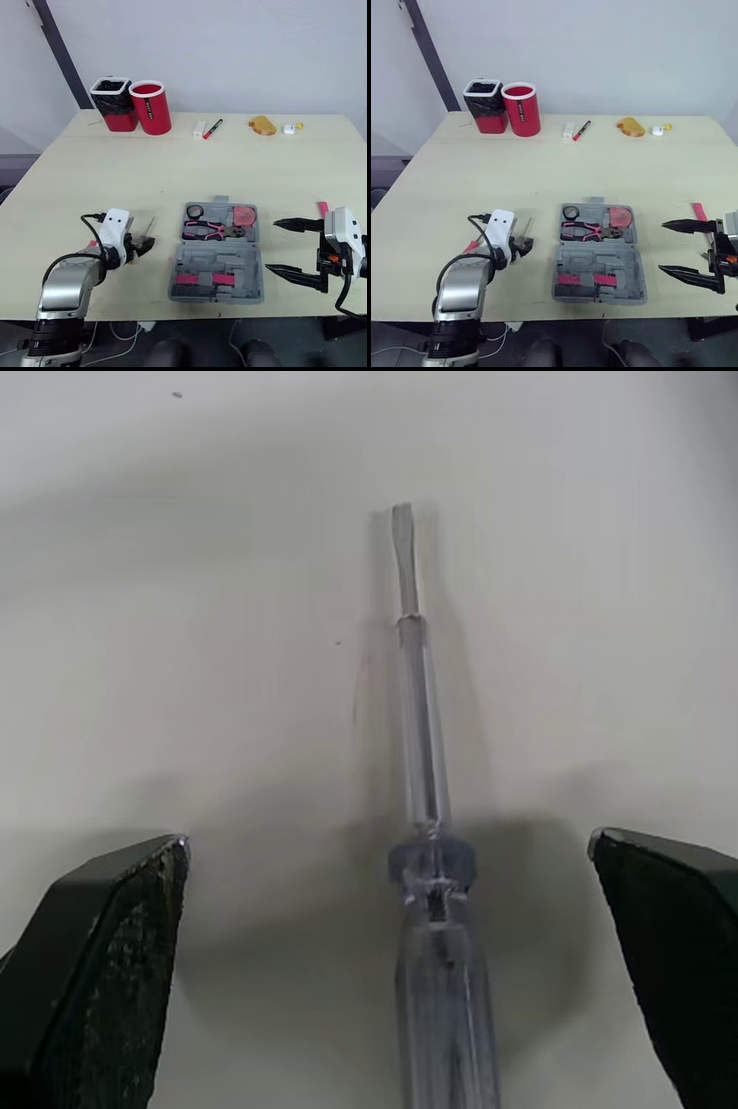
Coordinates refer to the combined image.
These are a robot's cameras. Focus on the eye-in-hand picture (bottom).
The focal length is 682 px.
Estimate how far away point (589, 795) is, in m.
0.108
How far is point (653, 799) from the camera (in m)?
0.108
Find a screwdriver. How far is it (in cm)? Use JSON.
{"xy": [426, 893], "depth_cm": 9.7}
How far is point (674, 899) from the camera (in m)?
0.079
